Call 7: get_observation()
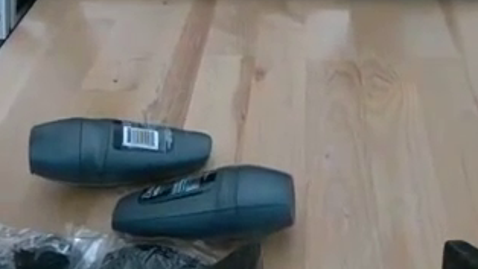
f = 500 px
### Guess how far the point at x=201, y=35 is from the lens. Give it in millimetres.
486

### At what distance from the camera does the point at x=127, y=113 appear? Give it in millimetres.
405

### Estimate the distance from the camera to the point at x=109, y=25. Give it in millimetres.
506

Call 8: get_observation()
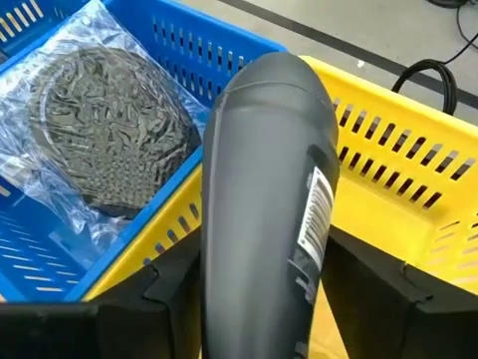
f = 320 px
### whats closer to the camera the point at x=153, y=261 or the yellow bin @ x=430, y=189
point at x=153, y=261

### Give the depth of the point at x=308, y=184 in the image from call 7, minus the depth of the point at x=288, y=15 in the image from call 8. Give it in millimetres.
-1216

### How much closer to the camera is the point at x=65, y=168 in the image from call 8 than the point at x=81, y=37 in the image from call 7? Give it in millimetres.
338

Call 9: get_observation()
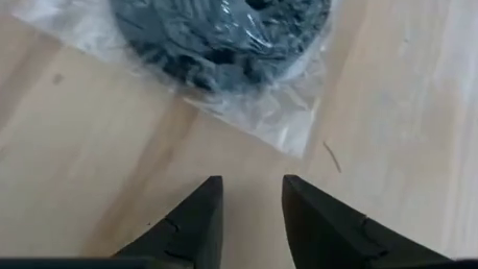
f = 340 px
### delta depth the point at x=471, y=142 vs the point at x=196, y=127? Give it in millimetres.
55

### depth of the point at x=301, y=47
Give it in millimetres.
137

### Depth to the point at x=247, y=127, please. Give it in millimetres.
121

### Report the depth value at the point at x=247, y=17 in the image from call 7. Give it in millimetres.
508

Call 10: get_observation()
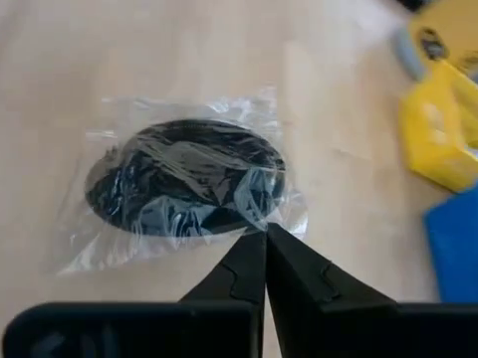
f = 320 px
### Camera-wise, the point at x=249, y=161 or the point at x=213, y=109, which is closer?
point at x=249, y=161

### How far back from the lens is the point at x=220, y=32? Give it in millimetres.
253

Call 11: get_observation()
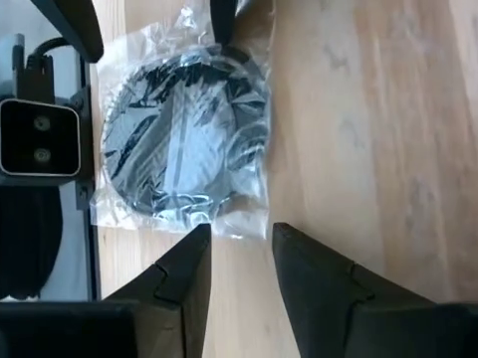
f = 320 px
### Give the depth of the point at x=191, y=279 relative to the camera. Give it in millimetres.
66

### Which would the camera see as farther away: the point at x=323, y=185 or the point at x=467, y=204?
point at x=323, y=185

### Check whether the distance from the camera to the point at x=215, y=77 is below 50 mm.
No.

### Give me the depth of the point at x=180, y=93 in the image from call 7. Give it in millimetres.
421

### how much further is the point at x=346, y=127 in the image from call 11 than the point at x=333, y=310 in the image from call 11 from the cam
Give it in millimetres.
37

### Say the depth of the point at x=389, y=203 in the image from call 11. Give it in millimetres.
98

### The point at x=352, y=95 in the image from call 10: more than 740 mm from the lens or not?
No.

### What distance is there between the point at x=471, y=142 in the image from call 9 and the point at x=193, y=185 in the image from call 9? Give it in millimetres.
140

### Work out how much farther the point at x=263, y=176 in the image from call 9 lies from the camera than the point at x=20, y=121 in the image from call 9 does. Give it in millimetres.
27

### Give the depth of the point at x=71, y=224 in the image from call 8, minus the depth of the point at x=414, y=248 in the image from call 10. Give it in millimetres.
-126

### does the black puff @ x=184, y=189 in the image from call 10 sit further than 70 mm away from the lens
Yes.

